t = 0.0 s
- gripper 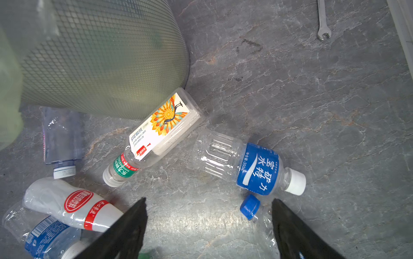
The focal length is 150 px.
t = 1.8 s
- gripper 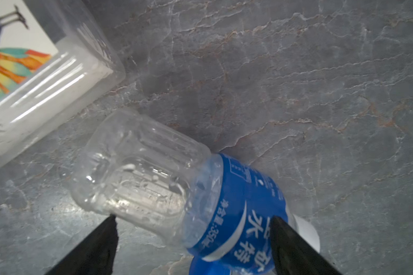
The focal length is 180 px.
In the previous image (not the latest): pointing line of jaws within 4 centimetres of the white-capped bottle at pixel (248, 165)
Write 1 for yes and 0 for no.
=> 0
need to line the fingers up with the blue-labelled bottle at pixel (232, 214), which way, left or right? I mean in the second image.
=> Right.
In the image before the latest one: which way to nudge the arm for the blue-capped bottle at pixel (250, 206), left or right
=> Right.
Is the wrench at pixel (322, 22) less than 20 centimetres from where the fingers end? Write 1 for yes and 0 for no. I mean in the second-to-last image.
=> 0
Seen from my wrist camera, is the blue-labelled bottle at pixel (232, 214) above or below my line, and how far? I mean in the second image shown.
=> 0.6 centimetres up.
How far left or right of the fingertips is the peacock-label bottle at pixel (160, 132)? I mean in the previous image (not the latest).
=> 7.2 centimetres left.
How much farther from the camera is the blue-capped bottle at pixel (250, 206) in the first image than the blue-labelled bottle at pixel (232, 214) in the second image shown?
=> 12.0 centimetres.
